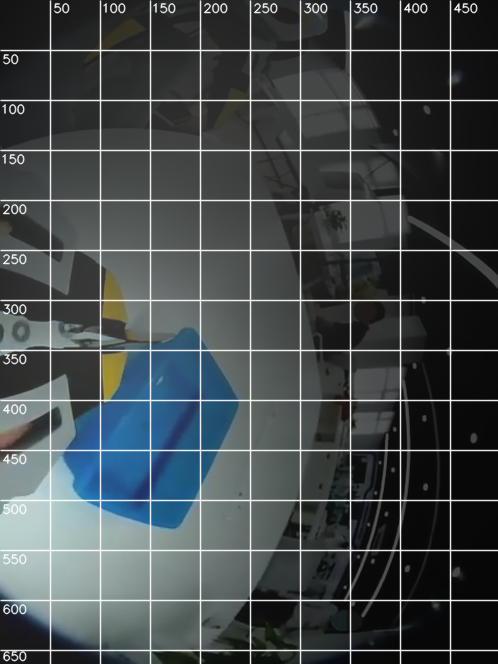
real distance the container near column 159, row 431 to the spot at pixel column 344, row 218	10.5 ft
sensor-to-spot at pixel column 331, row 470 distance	6.4 ft
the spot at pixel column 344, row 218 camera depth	7.9 ft
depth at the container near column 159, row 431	0.7 ft
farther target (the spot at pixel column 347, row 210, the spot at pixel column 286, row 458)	The spot at pixel column 347, row 210
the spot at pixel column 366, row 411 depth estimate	16.2 ft
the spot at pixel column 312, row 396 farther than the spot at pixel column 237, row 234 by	1.6 ft
